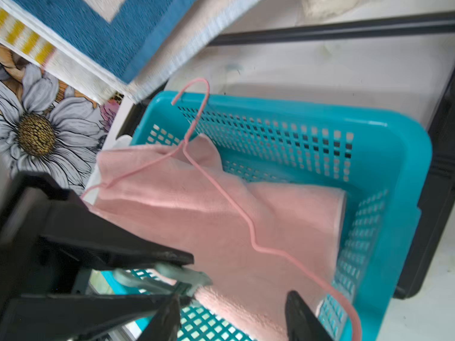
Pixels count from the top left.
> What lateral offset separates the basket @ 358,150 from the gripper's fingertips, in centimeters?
Right 11.5 cm
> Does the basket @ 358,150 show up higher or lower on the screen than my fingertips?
Higher
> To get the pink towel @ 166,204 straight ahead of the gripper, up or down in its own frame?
Down
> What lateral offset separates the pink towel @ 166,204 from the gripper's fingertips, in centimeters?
Left 9.3 cm
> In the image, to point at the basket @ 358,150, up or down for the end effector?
Up
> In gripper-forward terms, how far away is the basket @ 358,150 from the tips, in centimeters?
11.8 cm
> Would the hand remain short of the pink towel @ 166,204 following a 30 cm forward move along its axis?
Nope
